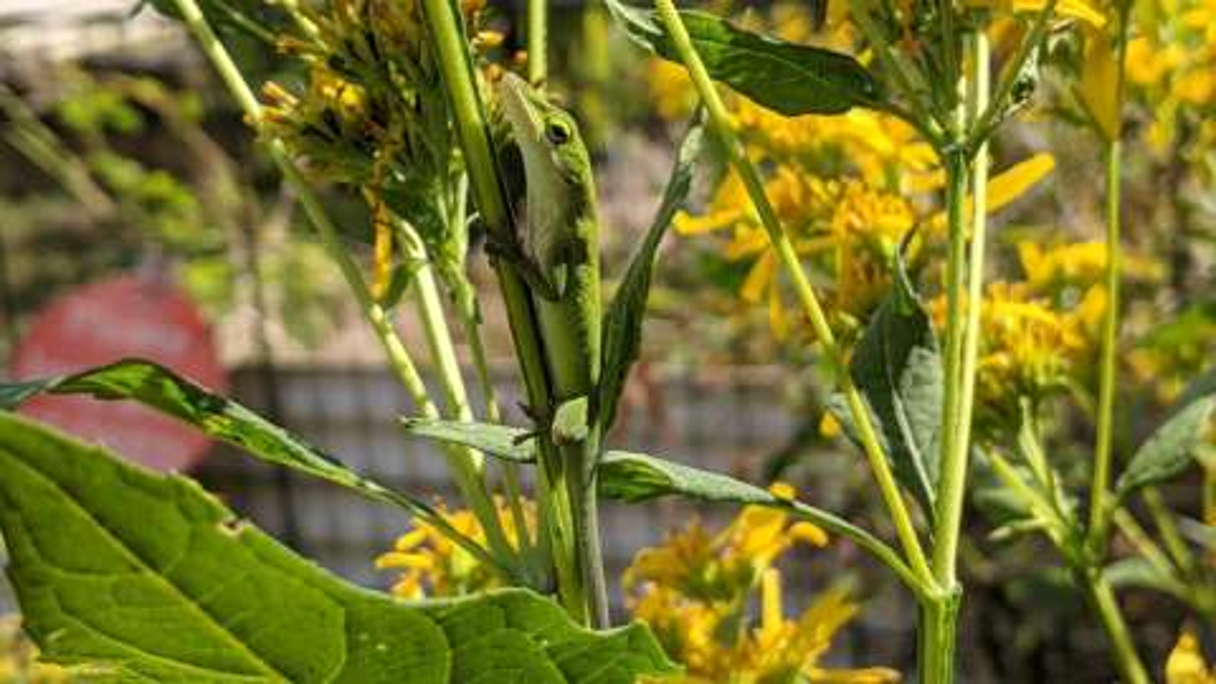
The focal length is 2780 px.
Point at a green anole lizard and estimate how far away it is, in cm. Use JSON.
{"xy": [563, 297], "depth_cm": 57.3}
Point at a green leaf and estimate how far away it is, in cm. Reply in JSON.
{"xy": [725, 492], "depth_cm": 62.0}
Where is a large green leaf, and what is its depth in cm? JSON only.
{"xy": [642, 285], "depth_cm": 60.0}
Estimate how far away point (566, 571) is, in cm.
60.6
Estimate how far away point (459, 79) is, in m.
0.567
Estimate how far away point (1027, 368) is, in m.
0.863
